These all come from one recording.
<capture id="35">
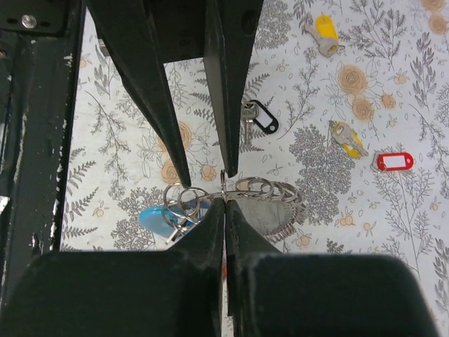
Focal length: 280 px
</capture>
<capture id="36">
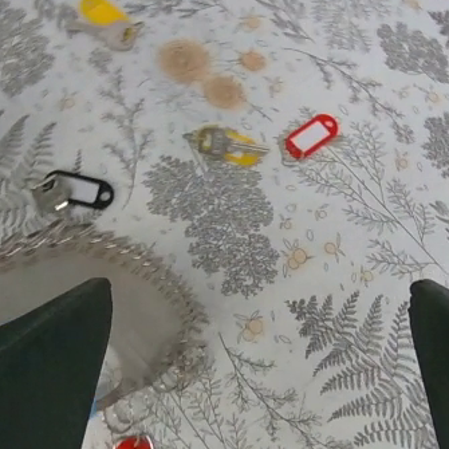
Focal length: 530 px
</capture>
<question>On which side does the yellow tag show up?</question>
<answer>left</answer>
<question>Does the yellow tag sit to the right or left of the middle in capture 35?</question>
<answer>right</answer>
